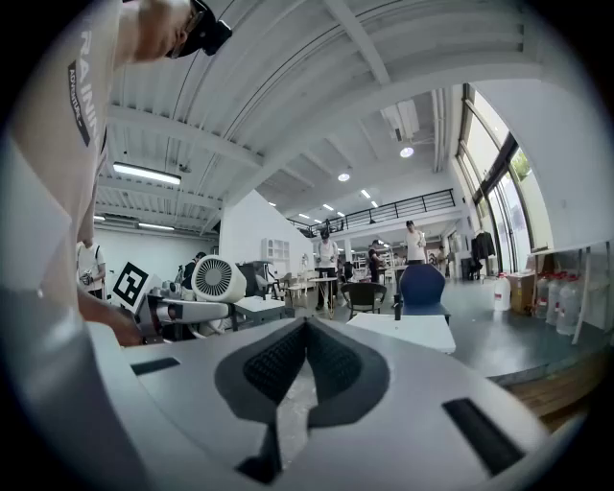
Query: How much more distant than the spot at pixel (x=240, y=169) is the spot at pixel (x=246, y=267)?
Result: Roughly 0.63 m
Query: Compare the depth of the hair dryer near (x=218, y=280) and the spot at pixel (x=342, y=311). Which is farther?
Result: The spot at pixel (x=342, y=311)
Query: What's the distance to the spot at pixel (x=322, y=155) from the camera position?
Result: Roughly 6.17 m
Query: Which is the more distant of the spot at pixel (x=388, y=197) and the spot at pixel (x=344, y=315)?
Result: The spot at pixel (x=388, y=197)
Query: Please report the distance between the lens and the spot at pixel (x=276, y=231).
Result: Roughly 4.96 m
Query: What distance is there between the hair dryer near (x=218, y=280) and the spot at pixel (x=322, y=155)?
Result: Roughly 7.44 m
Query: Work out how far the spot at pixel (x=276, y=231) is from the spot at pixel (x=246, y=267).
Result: Roughly 2.28 m
